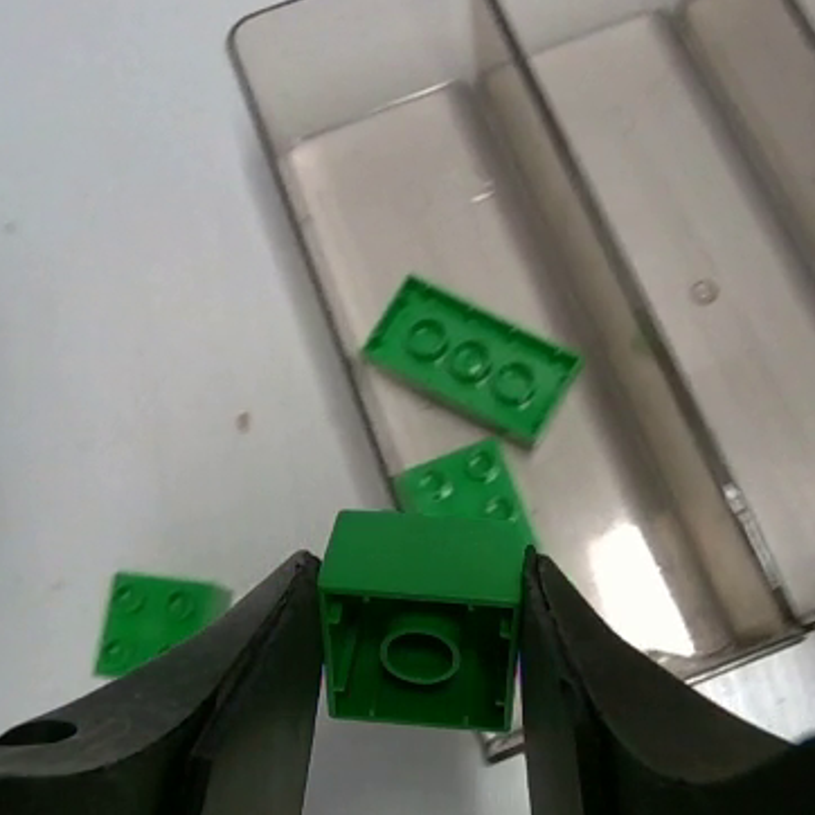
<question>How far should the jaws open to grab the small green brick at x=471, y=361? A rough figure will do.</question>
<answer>Around 34mm, I'd say.</answer>
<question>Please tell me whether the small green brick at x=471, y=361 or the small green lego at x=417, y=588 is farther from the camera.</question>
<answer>The small green brick is deeper.</answer>
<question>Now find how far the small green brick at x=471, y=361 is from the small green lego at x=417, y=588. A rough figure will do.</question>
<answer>They're about 160mm apart.</answer>
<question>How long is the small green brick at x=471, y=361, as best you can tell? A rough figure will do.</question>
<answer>Somewhere around 63mm.</answer>
